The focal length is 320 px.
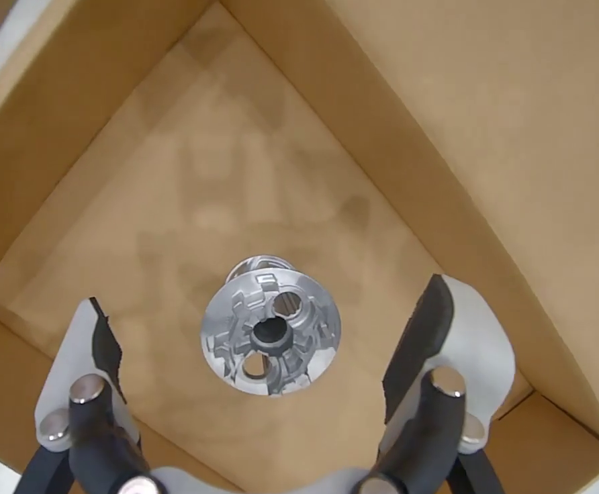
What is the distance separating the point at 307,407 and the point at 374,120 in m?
0.18

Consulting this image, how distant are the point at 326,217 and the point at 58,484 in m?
0.15

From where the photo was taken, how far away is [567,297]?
12.6 centimetres

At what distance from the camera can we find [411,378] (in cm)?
8.4

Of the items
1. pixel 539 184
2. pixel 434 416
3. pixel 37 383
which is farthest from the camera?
pixel 37 383

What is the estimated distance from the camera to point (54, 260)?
0.537 feet

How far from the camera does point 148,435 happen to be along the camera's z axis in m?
0.19

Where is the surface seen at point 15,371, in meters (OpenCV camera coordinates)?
(-0.150, 0.066, 0.152)

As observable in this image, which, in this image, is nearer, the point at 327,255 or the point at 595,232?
the point at 595,232

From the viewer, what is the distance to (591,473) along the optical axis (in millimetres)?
174

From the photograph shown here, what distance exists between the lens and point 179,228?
170mm

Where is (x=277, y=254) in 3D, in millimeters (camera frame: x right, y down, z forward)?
(-13, 6, 182)

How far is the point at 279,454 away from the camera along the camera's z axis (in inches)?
8.38

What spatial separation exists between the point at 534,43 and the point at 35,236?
0.22 meters

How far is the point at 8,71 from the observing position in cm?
8.4

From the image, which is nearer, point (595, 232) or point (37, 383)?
point (595, 232)

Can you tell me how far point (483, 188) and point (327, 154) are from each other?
0.08 metres

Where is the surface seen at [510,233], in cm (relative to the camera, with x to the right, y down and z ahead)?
(7.5, -0.4, 11.9)

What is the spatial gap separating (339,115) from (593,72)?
8.6cm

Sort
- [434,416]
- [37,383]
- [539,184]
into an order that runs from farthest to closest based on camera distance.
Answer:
1. [37,383]
2. [539,184]
3. [434,416]

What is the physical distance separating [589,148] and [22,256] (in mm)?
248

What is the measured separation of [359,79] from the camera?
0.362ft
